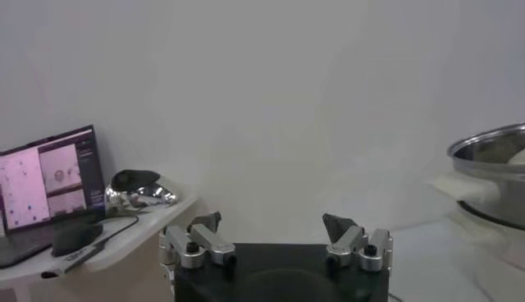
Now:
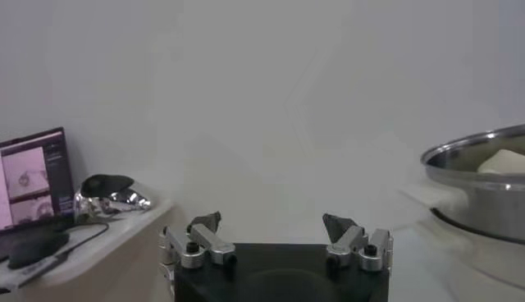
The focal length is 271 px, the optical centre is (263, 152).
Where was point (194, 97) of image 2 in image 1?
[216, 93]
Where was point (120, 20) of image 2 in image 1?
[144, 20]
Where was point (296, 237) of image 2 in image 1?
[318, 231]
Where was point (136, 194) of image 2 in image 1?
[162, 189]
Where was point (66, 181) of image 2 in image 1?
[96, 176]
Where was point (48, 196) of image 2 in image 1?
[81, 190]
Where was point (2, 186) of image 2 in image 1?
[39, 181]
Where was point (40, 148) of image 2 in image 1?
[73, 145]
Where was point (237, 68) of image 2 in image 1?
[258, 64]
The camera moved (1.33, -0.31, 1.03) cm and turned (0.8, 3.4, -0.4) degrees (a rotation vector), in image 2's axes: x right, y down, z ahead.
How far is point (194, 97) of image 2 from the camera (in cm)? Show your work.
In image 1: (216, 93)
Lens distortion: small
Without the rotation = (216, 93) rotated by (-0.8, -3.4, 0.4) degrees = (200, 96)
Shift in x = 200 - 194 = 6 px, too small to triangulate
Depth by eye ≈ 68.4 cm
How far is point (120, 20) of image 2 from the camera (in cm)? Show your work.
In image 1: (144, 20)
Lens distortion: small
Without the rotation = (144, 20) rotated by (-0.8, -3.4, 0.4) degrees = (126, 20)
Shift in x = 126 - 120 = 6 px, too small to triangulate
Depth by eye ≈ 68.1 cm
